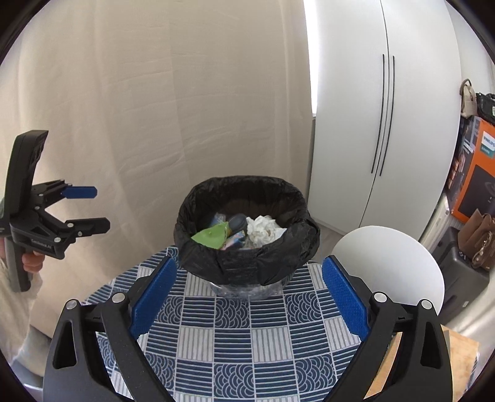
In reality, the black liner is 24.0cm wide.
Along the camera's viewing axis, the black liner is 25.6cm out.
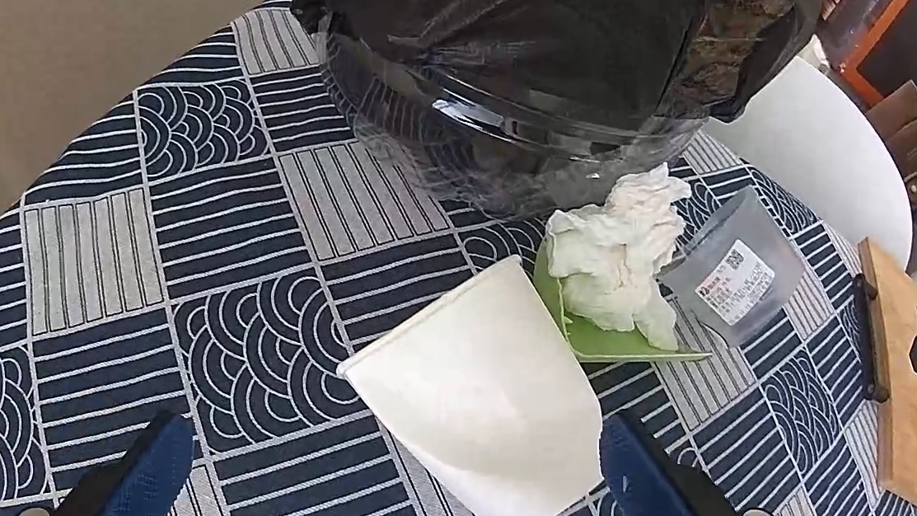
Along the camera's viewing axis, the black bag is 13.6cm out.
